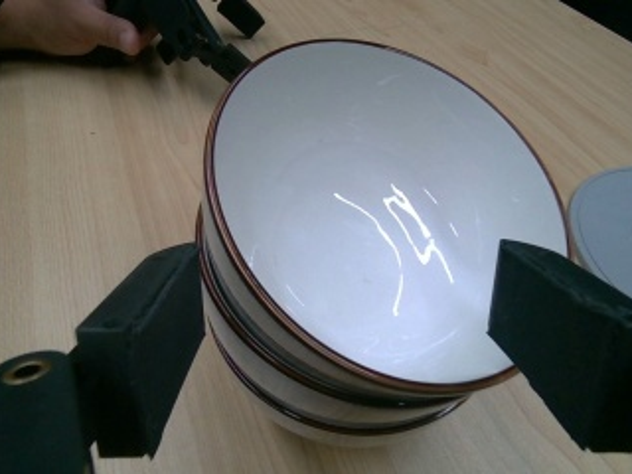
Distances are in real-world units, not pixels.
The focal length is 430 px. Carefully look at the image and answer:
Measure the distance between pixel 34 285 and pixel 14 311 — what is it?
1.6cm

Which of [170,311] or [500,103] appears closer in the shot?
[170,311]

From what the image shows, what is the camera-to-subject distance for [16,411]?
0.174 ft

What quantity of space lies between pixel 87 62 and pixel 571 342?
41.3 cm

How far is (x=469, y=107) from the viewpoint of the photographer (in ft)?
0.516

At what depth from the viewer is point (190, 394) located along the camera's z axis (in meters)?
0.199

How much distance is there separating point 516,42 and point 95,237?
437 mm

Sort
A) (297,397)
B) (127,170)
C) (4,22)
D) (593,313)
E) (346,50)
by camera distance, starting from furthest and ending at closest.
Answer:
(4,22) > (127,170) > (346,50) > (297,397) > (593,313)

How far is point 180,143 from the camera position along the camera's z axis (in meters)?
0.308

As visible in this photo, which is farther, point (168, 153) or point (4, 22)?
point (4, 22)

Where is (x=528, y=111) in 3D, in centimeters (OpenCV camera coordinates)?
(18.0, -10.6, 36.4)

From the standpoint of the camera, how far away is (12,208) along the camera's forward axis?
259 mm

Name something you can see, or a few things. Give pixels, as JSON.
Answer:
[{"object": "bowls", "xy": [368, 237]}]

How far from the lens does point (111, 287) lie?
0.759ft

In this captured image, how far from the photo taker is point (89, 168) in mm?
286

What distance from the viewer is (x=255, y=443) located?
188 millimetres

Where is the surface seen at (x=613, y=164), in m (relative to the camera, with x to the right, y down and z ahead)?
(0.227, -0.055, 0.328)

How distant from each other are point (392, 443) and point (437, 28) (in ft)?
1.359
